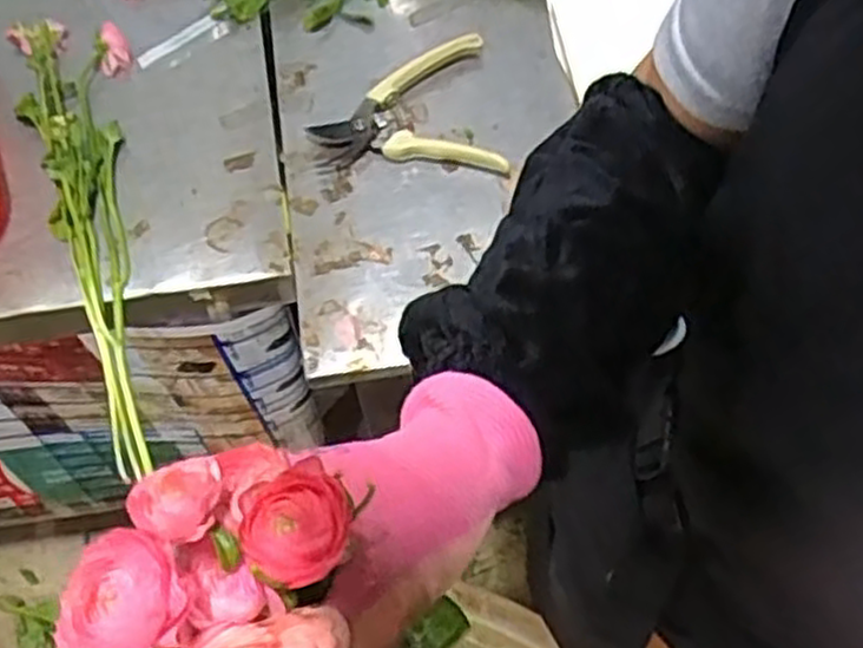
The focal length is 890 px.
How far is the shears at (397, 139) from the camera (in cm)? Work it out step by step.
Edges: (326, 160), (508, 160)
Actual span parallel to the image plane ≈ 14.8 cm
Apparent span = 508 - 326 = 182 px
Distance = focal length · actual span / apparent span = 890 · 14.8 / 182 = 72.4 cm
